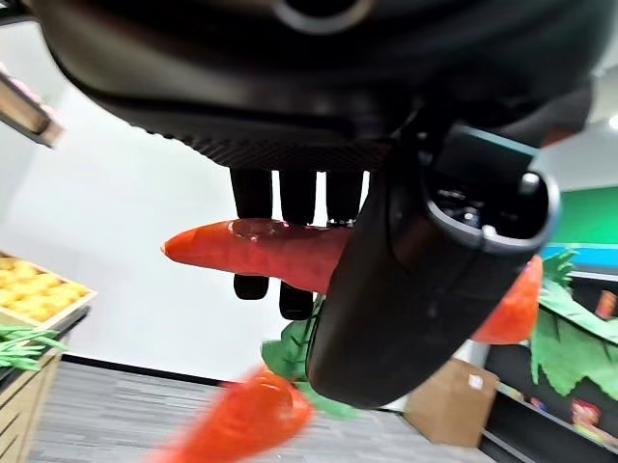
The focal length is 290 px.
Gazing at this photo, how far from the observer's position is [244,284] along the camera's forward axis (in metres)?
0.138

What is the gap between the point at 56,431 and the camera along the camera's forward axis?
108.7cm

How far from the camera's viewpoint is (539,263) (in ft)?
0.291

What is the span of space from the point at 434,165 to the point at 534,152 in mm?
17

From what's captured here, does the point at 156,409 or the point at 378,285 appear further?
the point at 156,409

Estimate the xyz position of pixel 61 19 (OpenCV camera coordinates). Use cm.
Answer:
(-3.6, -3.1, 3.9)

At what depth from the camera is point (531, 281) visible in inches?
3.41

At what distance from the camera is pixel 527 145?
5.4 cm

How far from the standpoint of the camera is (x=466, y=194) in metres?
0.055

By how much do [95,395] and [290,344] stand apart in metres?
1.752

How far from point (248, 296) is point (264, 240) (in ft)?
0.143

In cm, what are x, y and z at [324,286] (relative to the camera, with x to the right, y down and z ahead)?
(0.0, 1.6, 10.8)

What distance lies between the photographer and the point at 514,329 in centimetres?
9.4

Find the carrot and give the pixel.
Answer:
(260,248)

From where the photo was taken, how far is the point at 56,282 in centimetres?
83.9

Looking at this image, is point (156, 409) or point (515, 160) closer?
point (515, 160)

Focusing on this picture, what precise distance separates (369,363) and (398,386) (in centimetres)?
1.1

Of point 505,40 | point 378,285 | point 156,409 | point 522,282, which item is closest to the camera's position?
point 505,40
